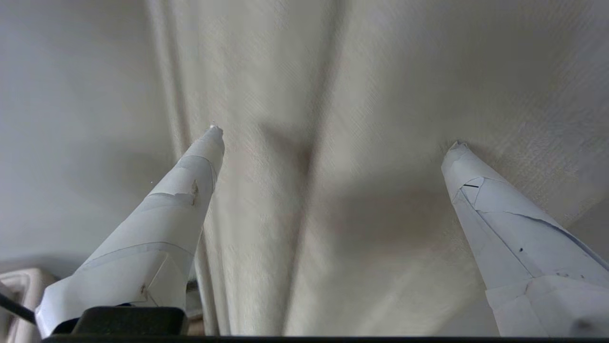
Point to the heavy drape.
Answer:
(295,86)

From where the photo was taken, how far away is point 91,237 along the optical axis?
0.681m
